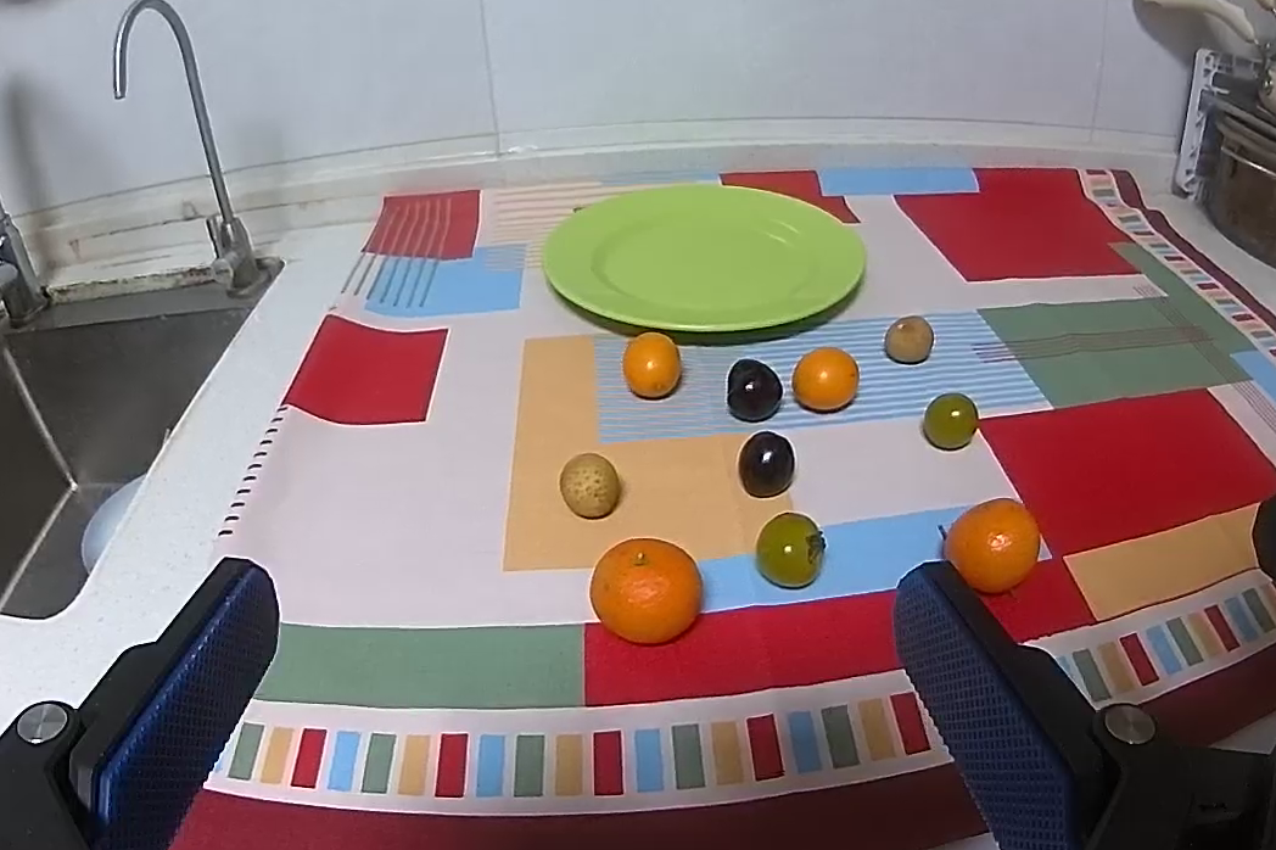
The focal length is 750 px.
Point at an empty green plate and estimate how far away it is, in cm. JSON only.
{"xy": [705, 261], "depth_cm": 51.3}
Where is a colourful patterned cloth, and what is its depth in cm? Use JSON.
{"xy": [1058, 246], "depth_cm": 51.5}
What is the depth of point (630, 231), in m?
0.55
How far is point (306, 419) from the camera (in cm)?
38.4
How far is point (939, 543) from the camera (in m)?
0.29
